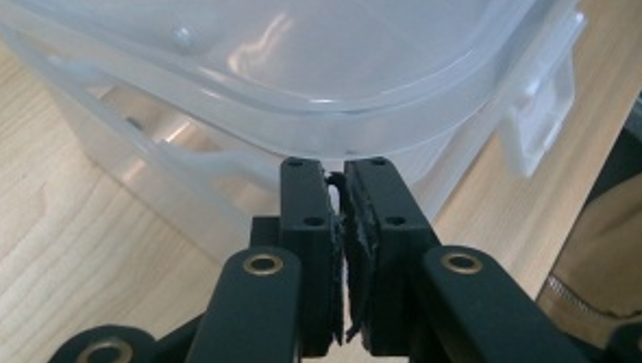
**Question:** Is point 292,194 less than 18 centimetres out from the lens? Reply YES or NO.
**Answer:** YES

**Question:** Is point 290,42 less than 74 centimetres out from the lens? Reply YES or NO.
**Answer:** YES

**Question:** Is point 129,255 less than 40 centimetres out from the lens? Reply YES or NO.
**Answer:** YES

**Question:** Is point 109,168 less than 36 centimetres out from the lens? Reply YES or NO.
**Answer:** YES

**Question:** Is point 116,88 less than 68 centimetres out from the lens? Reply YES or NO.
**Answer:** YES

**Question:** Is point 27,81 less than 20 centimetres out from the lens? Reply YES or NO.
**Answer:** NO

